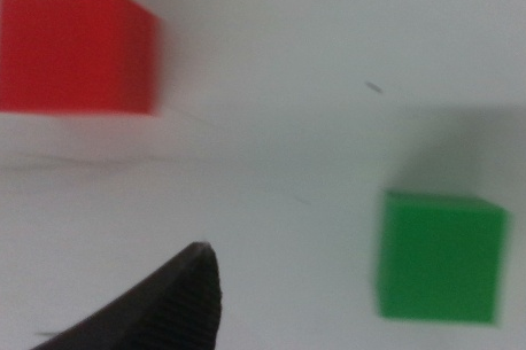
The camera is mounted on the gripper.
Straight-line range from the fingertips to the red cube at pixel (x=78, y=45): 15 centimetres.
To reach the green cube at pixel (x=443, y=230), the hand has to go right.
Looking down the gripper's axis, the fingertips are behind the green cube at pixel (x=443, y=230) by 9 centimetres.
